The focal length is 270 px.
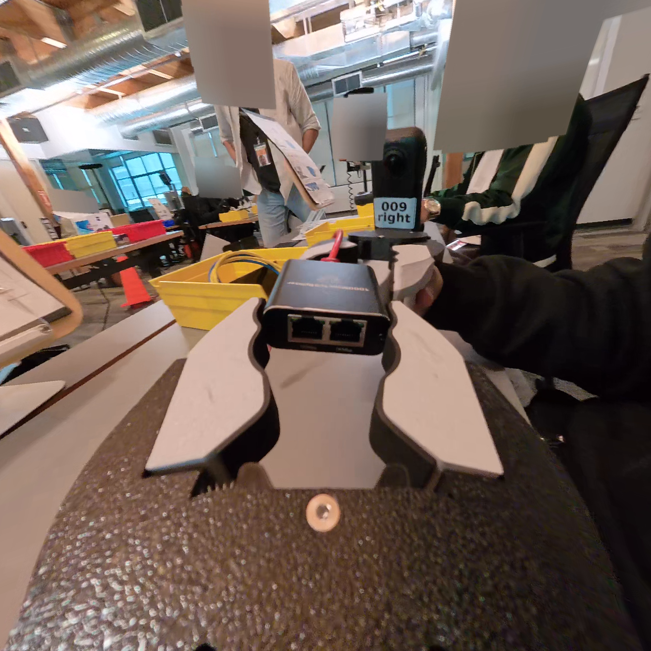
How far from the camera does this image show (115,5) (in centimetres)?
311.9

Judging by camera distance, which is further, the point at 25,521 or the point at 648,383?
the point at 648,383

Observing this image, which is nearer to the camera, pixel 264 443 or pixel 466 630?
pixel 466 630

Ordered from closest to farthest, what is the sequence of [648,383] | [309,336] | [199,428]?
1. [199,428]
2. [309,336]
3. [648,383]

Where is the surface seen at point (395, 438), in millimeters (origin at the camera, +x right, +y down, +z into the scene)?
(18, 28, 68)

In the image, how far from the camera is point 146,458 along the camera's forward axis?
6.1cm

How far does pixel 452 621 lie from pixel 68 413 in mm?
487

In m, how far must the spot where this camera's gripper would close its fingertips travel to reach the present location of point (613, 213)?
4.402

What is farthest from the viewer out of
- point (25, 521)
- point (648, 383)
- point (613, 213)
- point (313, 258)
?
point (613, 213)

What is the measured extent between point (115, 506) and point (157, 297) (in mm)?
3885

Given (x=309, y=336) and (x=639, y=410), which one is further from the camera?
(x=639, y=410)

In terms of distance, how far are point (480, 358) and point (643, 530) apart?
18.2 cm

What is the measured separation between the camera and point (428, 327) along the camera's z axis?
10.5 cm

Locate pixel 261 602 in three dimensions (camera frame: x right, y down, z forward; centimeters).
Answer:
(-0.9, 4.0, 4.0)

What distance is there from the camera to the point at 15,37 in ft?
12.794

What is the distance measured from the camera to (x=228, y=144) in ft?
5.880

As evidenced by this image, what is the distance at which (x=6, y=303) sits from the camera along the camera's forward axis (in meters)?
0.345

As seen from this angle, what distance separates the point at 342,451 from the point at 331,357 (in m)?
0.151

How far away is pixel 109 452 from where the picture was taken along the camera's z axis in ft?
0.204

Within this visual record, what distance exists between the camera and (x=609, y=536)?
0.175m

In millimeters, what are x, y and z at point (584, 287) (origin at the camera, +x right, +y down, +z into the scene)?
(255, -38, 269)

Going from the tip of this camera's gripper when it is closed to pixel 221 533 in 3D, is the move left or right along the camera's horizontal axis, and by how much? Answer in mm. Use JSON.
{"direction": "left", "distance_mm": 17}

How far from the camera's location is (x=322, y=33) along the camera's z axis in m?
4.273

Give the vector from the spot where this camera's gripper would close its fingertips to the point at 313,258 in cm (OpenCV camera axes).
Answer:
(-0.8, -3.6, 5.0)

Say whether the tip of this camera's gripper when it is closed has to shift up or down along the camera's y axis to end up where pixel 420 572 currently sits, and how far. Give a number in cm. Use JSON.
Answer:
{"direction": "down", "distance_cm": 4.9}

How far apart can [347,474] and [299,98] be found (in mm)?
2053

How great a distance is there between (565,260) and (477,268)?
0.894 m
